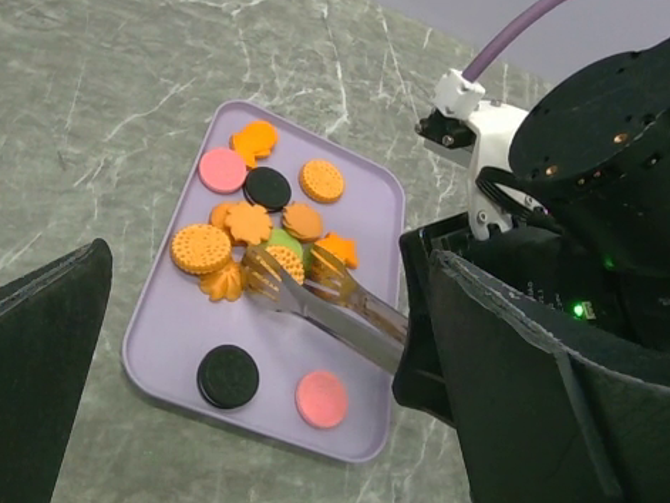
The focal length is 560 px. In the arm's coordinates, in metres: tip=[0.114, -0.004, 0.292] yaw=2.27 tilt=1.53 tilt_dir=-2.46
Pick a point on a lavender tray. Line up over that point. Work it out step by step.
Lavender tray: pixel (158, 348)
Where the gripper would land: (88, 459)
Error right in the picture: about 0.032 m
Error up in the picture: about 0.079 m
Picture right, in the arm's axes = (cos(yaw), sin(yaw)) = (cos(2.27), sin(2.27)) = (-0.644, 0.765)
Picture up, in the arm's axes = (-sin(yaw), cos(yaw)) = (-0.765, -0.644)
Move = error right * picture right + error up * picture up = 0.032 * (-0.644, 0.765) + 0.079 * (-0.765, -0.644) = (-0.081, -0.026) m
Target = tip + move = (0.114, -0.004) + (-0.081, -0.026) = (0.033, -0.030) m
Length of the move = sqrt((-0.081)^2 + (-0.026)^2) = 0.085 m
Lined up already (within 0.02 m)? 0.085 >= 0.02, so no
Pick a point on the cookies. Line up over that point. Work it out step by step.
Cookies: pixel (249, 225)
Where the gripper would land: (88, 459)
Error right in the picture: about 0.088 m
Error up in the picture: about 0.189 m
Picture right, in the arm's axes = (cos(yaw), sin(yaw)) = (cos(2.27), sin(2.27)) = (-0.644, 0.765)
Picture up, in the arm's axes = (-sin(yaw), cos(yaw)) = (-0.765, -0.644)
Move = error right * picture right + error up * picture up = 0.088 * (-0.644, 0.765) + 0.189 * (-0.765, -0.644) = (-0.201, -0.054) m
Target = tip + move = (0.114, -0.004) + (-0.201, -0.054) = (-0.087, -0.058) m
Length of the move = sqrt((-0.201)^2 + (-0.054)^2) = 0.208 m
Lined up already (within 0.02 m)? 0.208 >= 0.02, so no
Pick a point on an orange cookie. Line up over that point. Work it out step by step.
Orange cookie: pixel (286, 262)
Where the gripper would land: (88, 459)
Error right in the picture: about 0.125 m
Error up in the picture: about 0.163 m
Picture right, in the arm's axes = (cos(yaw), sin(yaw)) = (cos(2.27), sin(2.27)) = (-0.644, 0.765)
Picture up, in the arm's axes = (-sin(yaw), cos(yaw)) = (-0.765, -0.644)
Move = error right * picture right + error up * picture up = 0.125 * (-0.644, 0.765) + 0.163 * (-0.765, -0.644) = (-0.205, -0.009) m
Target = tip + move = (0.114, -0.004) + (-0.205, -0.009) = (-0.091, -0.013) m
Length of the move = sqrt((-0.205)^2 + (-0.009)^2) = 0.205 m
Lined up already (within 0.02 m)? 0.205 >= 0.02, so no
